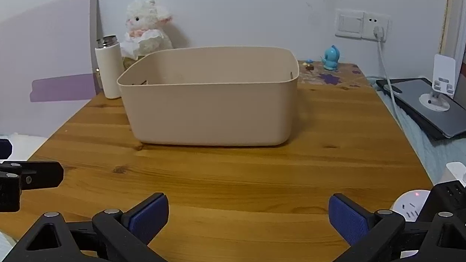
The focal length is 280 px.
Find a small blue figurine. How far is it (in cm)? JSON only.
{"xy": [331, 57], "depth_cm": 75.2}
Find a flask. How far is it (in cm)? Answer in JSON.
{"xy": [108, 68], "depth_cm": 59.2}
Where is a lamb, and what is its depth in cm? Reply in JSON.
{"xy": [146, 28], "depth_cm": 72.1}
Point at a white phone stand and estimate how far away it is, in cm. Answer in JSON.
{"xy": [437, 106], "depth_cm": 64.9}
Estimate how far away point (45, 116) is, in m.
0.889
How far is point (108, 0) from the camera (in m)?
0.771
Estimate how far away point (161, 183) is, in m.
0.380
